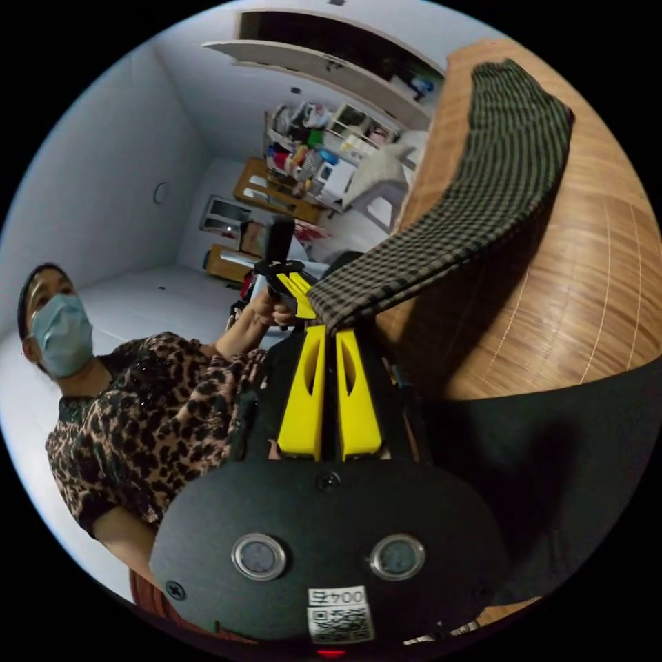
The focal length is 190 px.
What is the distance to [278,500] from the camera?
4.0 cm

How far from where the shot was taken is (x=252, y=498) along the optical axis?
40 millimetres

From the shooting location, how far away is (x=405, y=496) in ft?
0.133

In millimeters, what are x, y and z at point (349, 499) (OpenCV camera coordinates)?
(5, 44, 41)

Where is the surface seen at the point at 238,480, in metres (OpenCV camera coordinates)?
(-0.028, 0.043, 0.044)

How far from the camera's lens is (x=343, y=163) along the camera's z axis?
2.225 meters

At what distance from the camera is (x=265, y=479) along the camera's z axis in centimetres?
4.5

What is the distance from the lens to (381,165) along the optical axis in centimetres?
82.3

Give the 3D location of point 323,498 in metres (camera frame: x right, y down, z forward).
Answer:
(-0.002, 0.044, 0.041)

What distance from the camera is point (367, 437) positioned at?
6.3cm

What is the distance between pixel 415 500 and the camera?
39 millimetres

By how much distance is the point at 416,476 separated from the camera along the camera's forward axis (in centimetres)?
4.5
